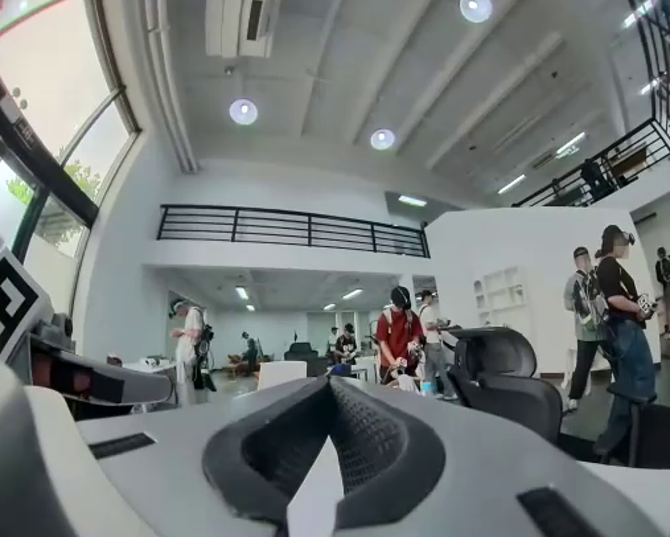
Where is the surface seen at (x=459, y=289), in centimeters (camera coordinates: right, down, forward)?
(258.7, 40.0, 376.1)

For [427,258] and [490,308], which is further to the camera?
[427,258]

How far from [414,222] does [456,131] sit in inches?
123.85

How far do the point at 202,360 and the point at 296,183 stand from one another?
404.3 centimetres

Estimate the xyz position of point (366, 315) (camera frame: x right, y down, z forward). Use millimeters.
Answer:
(1325, 1949, 8109)

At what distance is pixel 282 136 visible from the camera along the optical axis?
469.0cm

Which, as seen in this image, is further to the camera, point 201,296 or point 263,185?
point 201,296

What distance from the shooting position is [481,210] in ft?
11.186

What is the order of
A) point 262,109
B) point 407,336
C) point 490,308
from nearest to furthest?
point 407,336 < point 490,308 < point 262,109

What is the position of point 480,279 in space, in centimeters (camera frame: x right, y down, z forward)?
(276.2, 18.0, 331.4)

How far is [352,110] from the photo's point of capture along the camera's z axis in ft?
13.919

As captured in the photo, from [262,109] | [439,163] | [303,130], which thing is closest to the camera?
[262,109]

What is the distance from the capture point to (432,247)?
4.629m

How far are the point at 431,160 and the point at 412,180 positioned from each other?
1.041 metres

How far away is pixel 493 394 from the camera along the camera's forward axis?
442 mm

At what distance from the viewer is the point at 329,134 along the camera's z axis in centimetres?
487.1

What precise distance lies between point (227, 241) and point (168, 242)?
3.805 feet

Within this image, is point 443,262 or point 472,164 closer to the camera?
point 443,262

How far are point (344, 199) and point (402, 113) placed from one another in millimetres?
2768

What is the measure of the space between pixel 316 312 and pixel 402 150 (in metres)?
6.421

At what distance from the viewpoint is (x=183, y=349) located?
192.5 cm

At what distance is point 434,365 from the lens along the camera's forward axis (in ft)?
9.763

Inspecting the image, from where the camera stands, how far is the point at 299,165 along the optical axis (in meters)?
4.588
